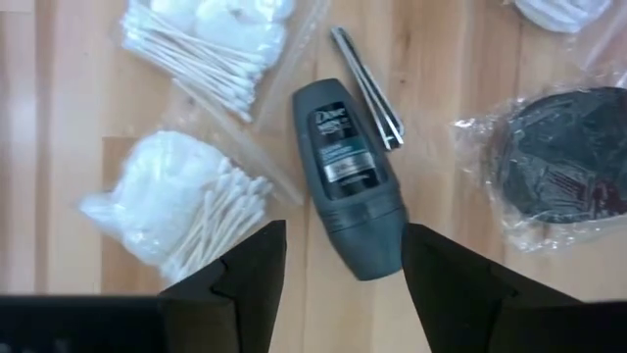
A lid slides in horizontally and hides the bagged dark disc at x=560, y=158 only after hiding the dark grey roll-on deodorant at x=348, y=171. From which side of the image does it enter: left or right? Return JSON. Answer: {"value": "left"}
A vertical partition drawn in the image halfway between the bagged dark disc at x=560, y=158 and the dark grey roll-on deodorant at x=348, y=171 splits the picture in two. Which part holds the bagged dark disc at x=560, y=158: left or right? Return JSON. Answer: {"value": "right"}
